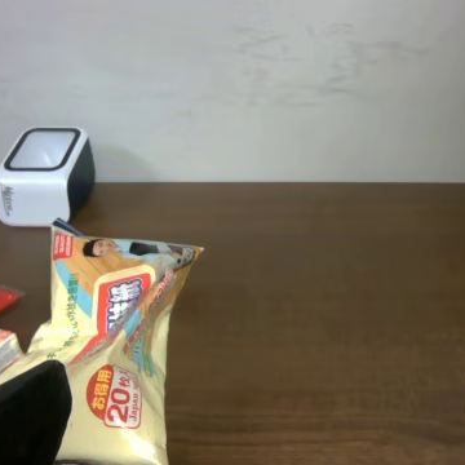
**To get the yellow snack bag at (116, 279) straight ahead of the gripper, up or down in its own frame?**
down

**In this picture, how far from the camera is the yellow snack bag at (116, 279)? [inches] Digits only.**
13.2

